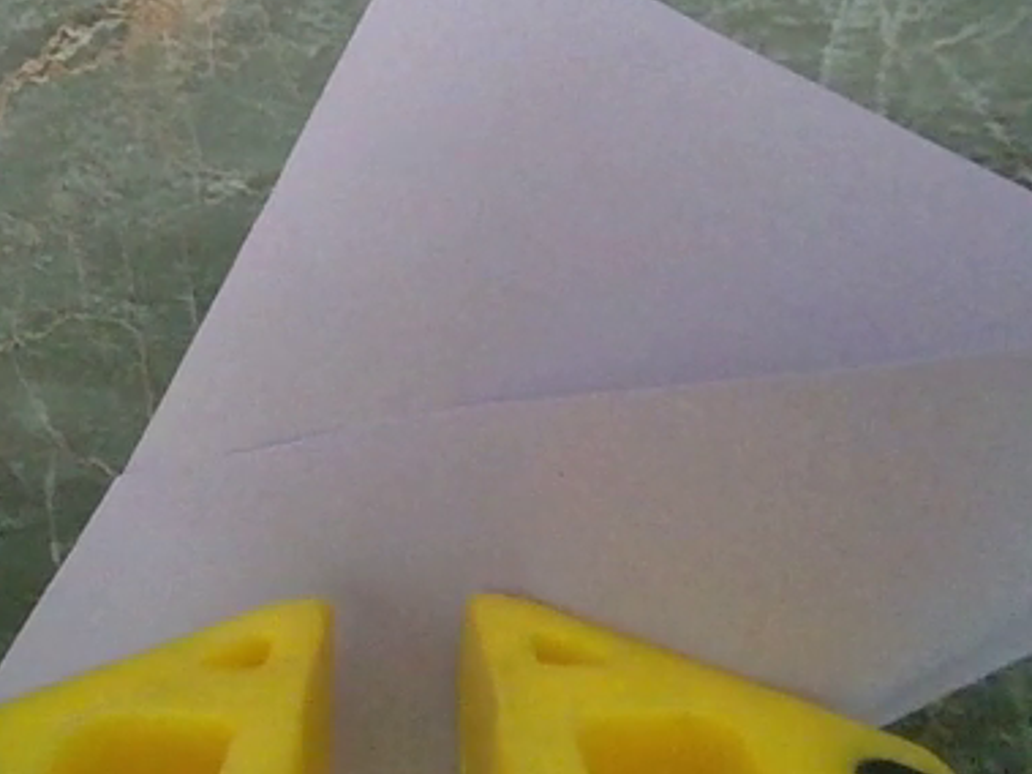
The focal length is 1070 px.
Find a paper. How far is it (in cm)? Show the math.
Pixel: (845, 421)
Endpoints: (240, 255), (986, 672)
Apparent size = sqrt((986 - 240)**2 + (672 - 255)**2) = 855 px
True size ~ 7.1 cm
Distance from the camera = focal length * true size / apparent size = 1070 * 7.1 / 855 = 8.9 cm
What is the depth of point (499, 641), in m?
0.080
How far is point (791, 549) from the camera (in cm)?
8.2
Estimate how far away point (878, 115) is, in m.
0.081
